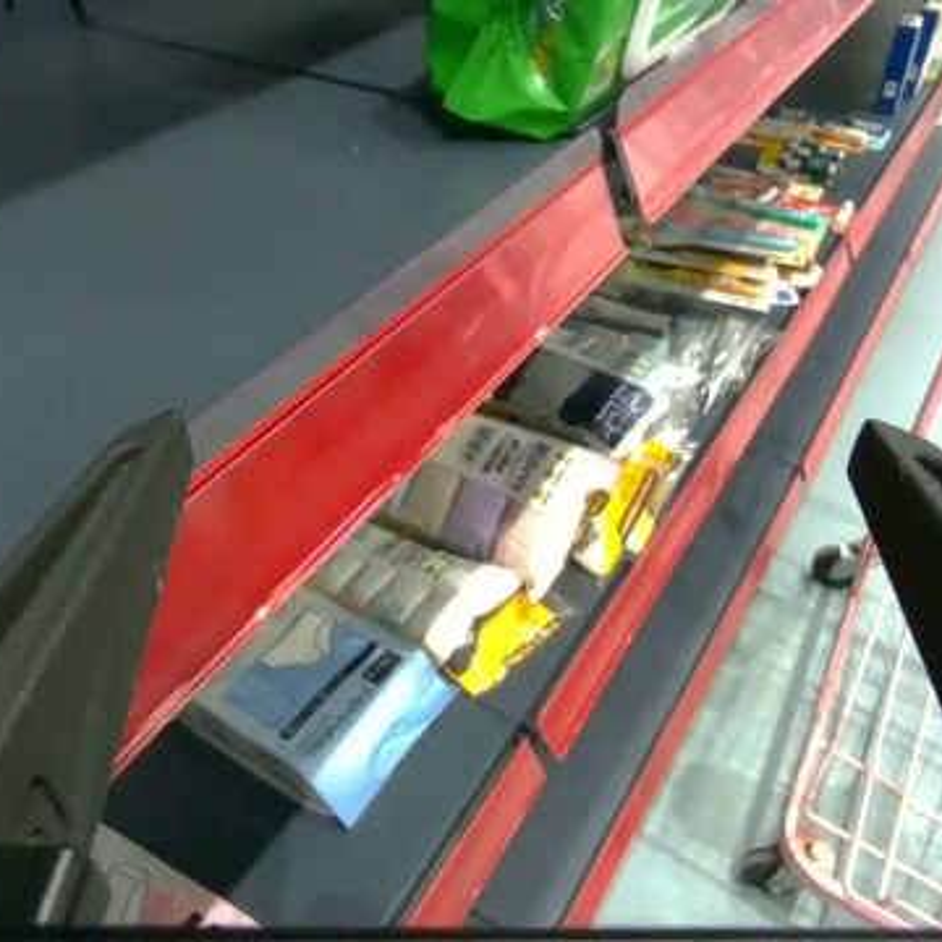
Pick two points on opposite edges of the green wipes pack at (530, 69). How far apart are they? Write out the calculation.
Physical span ≈ 7.0 cm
Endpoints: (430, 69), (618, 69)
Span in pixels = 618 - 430 = 188 px
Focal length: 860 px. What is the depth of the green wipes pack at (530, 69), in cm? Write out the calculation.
Distance from the camera = focal length * physical span / span in pixels = 860 * 7.0 / 188 = 32.0 cm
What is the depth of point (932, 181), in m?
1.767
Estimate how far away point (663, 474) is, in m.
0.723
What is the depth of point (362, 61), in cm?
39.4
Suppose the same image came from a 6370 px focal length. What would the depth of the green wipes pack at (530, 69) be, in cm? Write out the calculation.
Distance from the camera = focal length * physical span / span in pixels = 6370 * 7.0 / 188 = 237.2 cm
